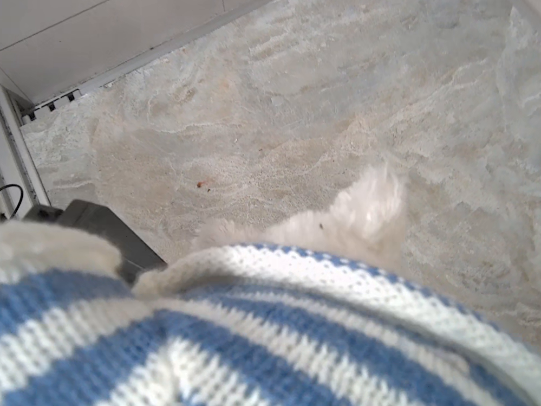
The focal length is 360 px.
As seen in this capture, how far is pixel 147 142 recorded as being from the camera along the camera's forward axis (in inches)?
20.21

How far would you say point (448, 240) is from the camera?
44.5cm

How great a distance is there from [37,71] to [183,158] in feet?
0.858

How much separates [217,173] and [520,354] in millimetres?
443

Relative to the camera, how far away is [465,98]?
0.521m

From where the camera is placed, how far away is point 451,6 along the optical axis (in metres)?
0.582

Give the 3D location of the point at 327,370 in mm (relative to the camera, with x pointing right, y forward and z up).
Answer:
(10, 60, -27)

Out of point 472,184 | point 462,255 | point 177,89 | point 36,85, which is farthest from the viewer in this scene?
point 36,85

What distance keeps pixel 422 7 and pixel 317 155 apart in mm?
281

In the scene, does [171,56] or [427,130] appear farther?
[171,56]

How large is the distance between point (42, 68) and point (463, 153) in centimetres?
60.2

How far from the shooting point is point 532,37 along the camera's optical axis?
0.556m

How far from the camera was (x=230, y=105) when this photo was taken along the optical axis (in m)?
0.531

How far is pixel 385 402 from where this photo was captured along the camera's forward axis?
5.8 centimetres

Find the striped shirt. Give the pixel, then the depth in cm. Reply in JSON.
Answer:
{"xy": [170, 391], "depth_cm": 5.4}

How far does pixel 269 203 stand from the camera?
473 mm

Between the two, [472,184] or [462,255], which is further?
[472,184]

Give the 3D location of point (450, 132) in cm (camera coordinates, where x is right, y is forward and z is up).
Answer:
(24.2, 50.3, 8.5)
